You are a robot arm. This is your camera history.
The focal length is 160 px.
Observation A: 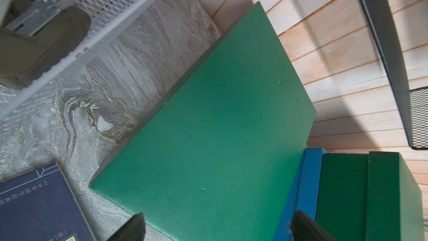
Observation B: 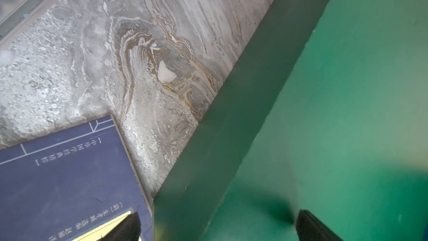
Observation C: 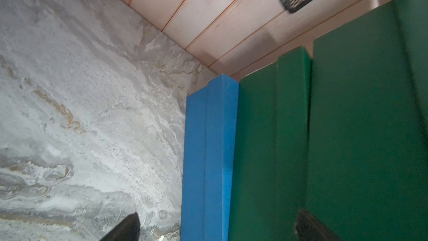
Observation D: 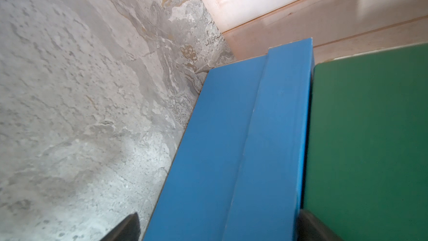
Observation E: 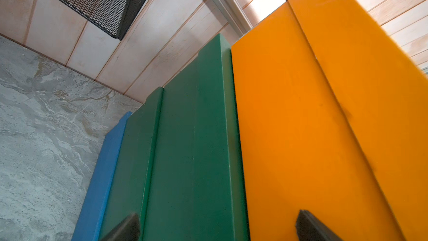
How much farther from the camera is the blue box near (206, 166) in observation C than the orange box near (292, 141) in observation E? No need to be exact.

16 cm

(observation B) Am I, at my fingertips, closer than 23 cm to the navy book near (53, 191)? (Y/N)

Y

